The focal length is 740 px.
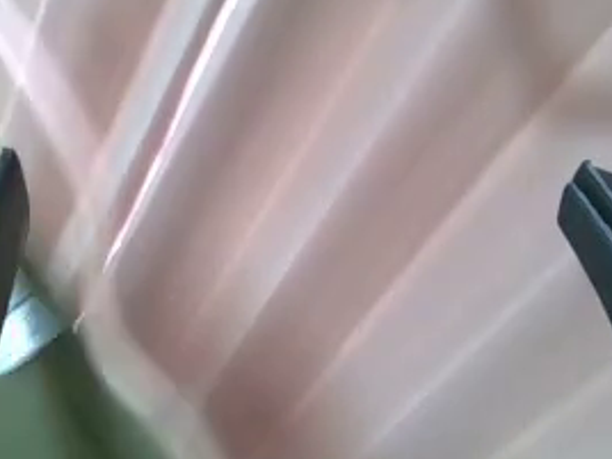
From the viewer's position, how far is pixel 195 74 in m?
0.77

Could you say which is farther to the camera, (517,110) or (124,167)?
(124,167)

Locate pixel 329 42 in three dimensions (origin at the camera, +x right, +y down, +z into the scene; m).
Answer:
(0.020, -0.168, 0.673)

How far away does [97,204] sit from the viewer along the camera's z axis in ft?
2.99

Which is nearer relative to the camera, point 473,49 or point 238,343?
point 473,49

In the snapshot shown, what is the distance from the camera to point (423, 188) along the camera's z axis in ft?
2.29

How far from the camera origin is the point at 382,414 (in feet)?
2.69

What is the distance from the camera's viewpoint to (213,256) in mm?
864

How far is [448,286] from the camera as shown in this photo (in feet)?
2.35

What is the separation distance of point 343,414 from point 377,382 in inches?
2.87

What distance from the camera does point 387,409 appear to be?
0.81m

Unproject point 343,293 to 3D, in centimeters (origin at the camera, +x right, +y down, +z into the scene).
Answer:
(3.7, 6.8, 79.0)

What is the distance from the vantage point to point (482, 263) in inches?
27.22

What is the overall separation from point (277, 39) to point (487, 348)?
0.35m

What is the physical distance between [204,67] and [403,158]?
22.8 centimetres

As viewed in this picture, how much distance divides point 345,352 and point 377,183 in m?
0.20

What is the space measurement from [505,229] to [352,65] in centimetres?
20.0

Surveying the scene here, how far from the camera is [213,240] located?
0.86 metres

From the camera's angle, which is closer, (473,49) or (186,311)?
(473,49)

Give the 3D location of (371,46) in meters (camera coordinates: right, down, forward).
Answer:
(0.056, -0.162, 0.665)

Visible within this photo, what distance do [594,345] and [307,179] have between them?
30.7 centimetres
